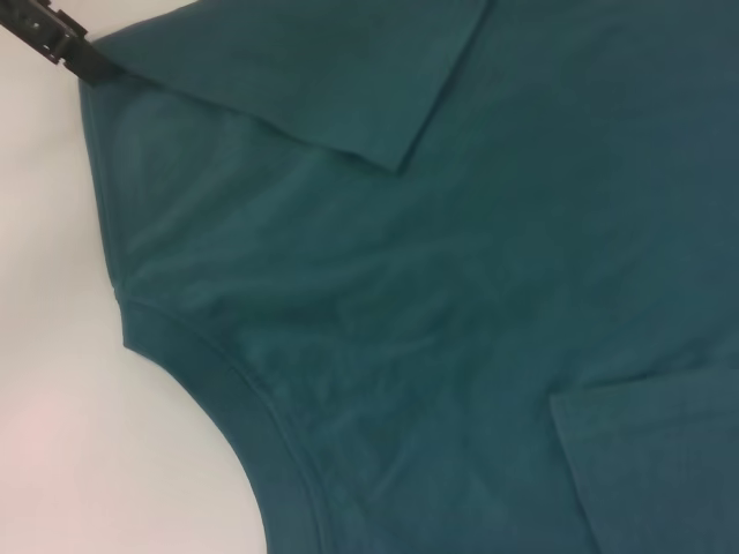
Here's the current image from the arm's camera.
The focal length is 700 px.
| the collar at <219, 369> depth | 32.6cm |
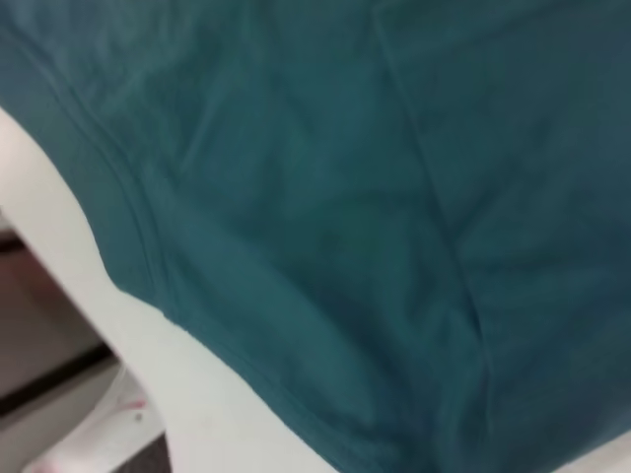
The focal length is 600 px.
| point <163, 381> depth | 23.7cm |
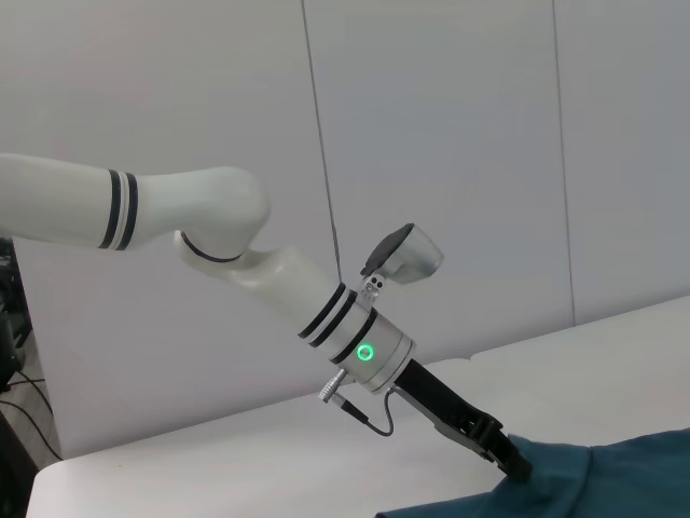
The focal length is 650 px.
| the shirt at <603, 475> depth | 61.6cm |
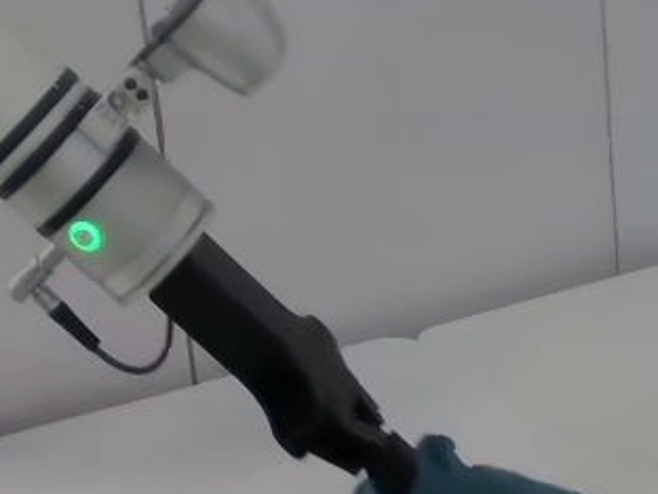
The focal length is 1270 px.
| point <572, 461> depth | 76.2cm |
